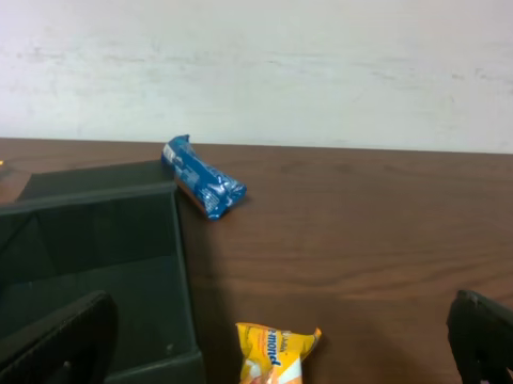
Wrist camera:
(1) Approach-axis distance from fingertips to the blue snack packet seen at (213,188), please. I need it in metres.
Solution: 0.31 metres
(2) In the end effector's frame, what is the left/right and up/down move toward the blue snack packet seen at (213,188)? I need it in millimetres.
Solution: left by 81 millimetres, then down by 102 millimetres
